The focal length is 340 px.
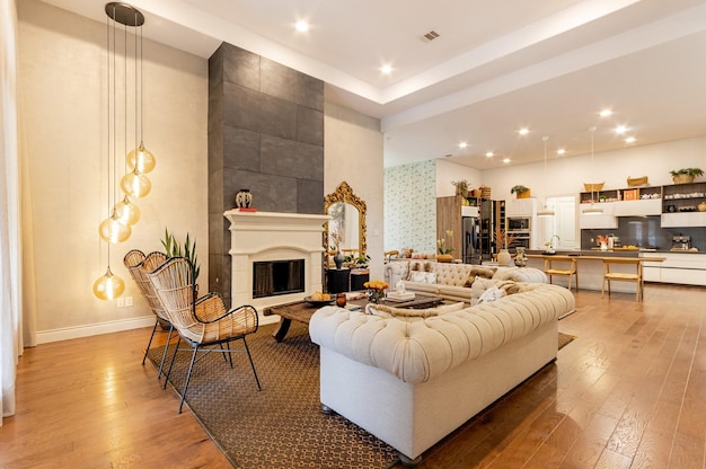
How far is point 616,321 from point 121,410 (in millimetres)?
5676

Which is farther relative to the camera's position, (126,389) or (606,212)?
(606,212)

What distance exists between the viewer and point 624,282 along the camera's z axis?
7092mm

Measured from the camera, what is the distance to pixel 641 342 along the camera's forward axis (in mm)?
3814

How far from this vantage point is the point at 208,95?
16.2 feet

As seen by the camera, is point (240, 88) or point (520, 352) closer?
point (520, 352)

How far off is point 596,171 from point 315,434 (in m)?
10.4

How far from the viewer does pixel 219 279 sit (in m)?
4.66

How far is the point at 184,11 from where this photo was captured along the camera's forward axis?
4182 mm

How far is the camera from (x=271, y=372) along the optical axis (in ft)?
9.62

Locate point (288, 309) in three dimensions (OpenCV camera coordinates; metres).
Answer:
(-0.69, 0.80, 3.65)

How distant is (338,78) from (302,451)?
5.50 meters

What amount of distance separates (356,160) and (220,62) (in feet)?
10.3

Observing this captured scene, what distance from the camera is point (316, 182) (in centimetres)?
552

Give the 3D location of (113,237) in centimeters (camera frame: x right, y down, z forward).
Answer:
(-269, 3, 383)

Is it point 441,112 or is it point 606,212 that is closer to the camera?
point 441,112

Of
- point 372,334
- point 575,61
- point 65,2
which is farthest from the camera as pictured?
point 575,61

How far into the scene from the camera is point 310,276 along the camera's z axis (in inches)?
214

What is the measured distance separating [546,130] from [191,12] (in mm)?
6846

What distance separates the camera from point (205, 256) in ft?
16.1

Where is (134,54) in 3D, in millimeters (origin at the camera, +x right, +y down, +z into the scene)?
(-2785, -2292, 4359)

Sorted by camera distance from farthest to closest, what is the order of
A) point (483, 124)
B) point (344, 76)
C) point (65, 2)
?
1. point (483, 124)
2. point (344, 76)
3. point (65, 2)

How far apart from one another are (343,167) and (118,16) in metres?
3.95
